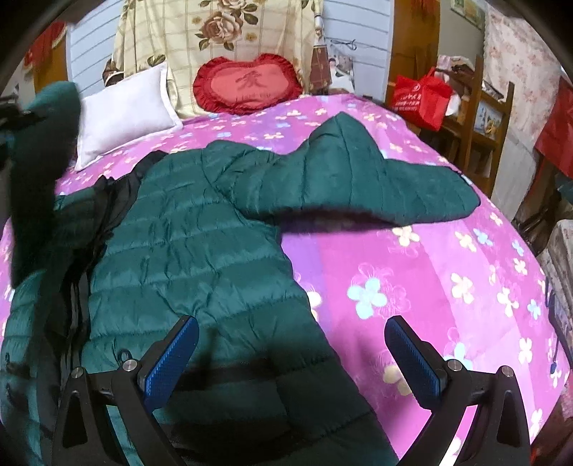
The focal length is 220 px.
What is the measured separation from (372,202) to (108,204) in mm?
341

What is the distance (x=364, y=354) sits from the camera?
5.98 inches

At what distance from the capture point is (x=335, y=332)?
6.50 inches

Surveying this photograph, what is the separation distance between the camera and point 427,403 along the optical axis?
0.056 metres

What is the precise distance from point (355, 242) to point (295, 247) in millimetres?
65

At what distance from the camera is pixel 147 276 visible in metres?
0.167

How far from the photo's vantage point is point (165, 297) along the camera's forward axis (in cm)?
15.6

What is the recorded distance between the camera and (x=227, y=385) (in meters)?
0.116

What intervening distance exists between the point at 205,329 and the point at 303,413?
86 millimetres

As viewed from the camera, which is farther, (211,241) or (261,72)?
(261,72)

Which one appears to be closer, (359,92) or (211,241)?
(211,241)

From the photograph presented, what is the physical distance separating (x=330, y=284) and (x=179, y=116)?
907 millimetres

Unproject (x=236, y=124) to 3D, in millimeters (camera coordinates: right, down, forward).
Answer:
(-145, -364, 530)

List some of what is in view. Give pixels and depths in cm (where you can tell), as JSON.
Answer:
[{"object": "pink flowered cover", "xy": [429, 272], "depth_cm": 20.3}, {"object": "white pillow", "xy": [125, 114], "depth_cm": 48.7}, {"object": "floral blanket", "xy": [214, 32]}, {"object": "red bag", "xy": [423, 96], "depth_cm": 68.8}, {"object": "dark green quilted puffer jacket", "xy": [201, 244], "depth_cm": 19.6}, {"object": "red heart-shaped cushion", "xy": [247, 84], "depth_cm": 69.0}]

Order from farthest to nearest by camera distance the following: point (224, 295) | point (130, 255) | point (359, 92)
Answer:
point (359, 92) → point (130, 255) → point (224, 295)

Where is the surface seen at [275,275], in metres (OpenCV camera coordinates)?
(-0.010, 0.016, 0.172)

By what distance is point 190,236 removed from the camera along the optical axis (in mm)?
204

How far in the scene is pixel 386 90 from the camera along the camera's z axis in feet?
2.960
